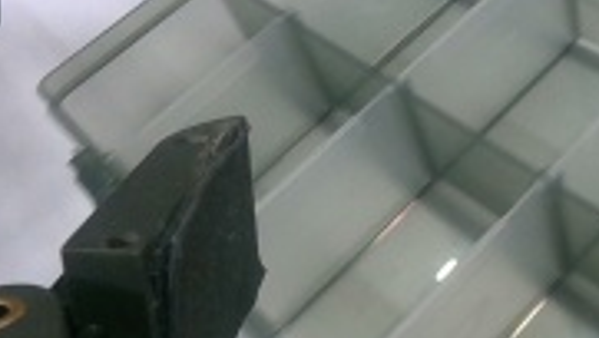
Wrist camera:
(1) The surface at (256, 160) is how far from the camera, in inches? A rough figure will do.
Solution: 9
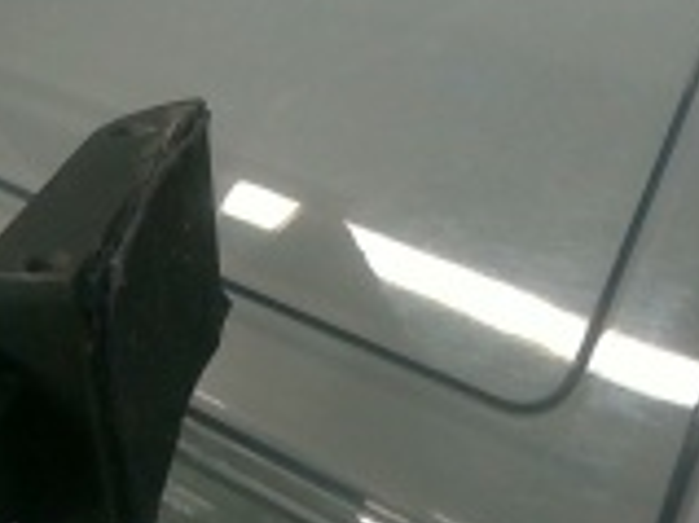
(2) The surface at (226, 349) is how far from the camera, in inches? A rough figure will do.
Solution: 5
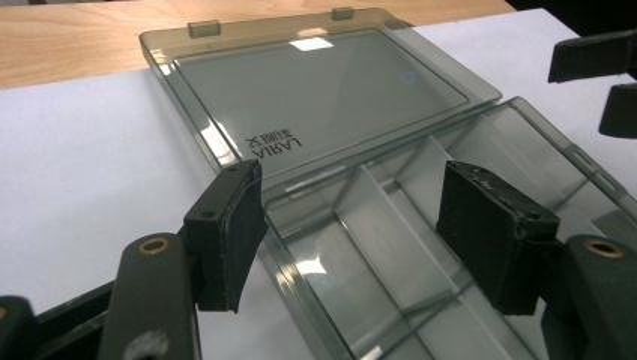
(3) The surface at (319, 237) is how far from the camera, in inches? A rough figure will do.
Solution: 6
